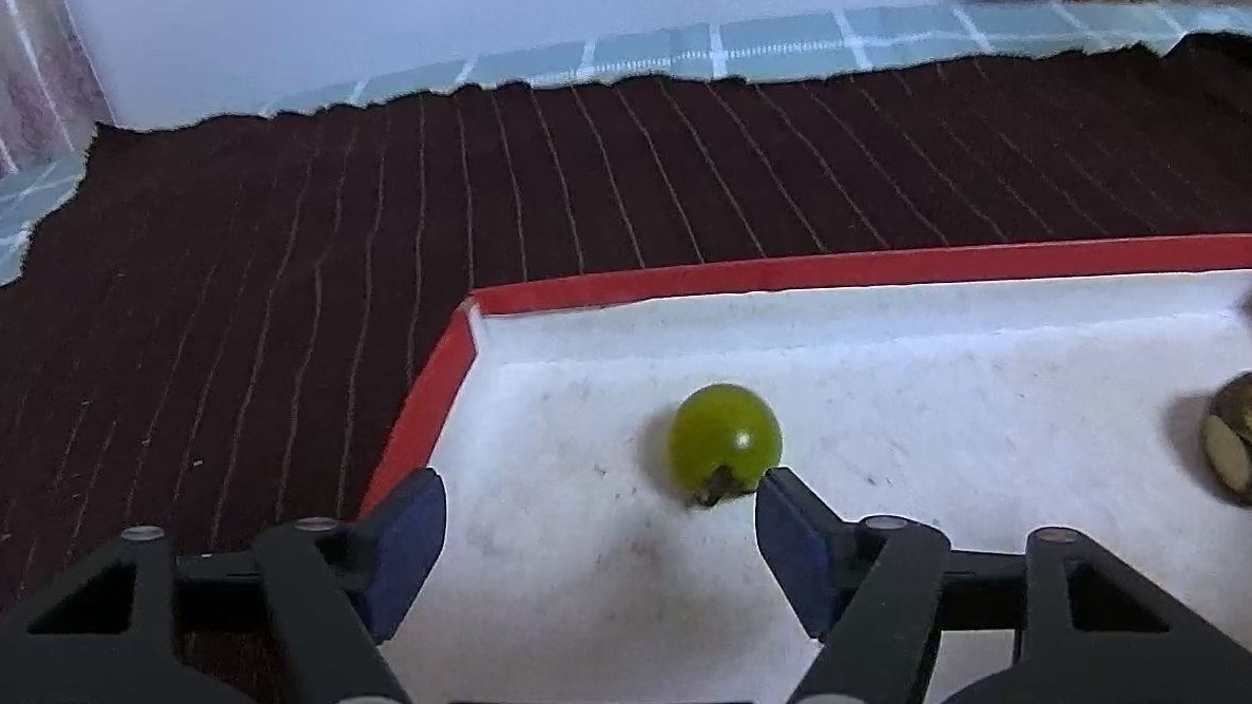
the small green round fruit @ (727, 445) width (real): 3.5 centimeters.
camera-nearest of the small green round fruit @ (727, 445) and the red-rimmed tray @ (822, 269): The small green round fruit.
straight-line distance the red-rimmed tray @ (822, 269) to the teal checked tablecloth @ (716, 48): 30.2 centimeters.
